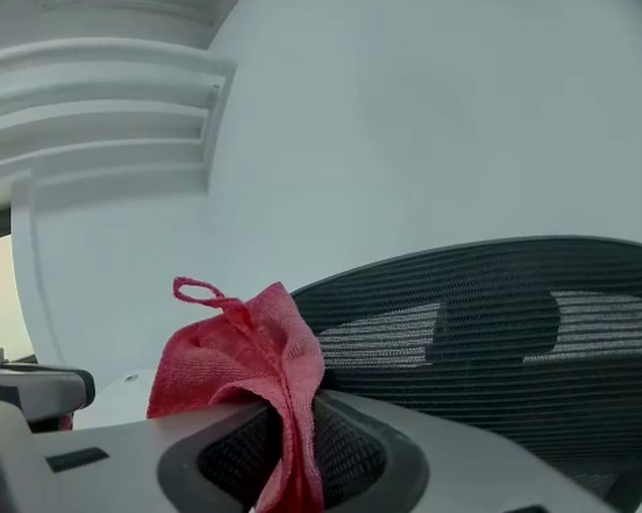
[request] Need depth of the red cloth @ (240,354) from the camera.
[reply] About 9.6 cm
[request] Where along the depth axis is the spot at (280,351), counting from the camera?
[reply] About 9.7 cm
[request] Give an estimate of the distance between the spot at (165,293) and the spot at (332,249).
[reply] About 86.5 cm
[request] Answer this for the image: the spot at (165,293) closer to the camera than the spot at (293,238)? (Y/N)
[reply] N
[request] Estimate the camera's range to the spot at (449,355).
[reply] About 9.6 cm
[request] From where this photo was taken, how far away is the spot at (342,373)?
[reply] About 11.6 cm
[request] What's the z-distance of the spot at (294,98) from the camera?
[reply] About 56.1 cm
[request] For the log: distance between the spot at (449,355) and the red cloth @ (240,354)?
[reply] About 11.5 cm
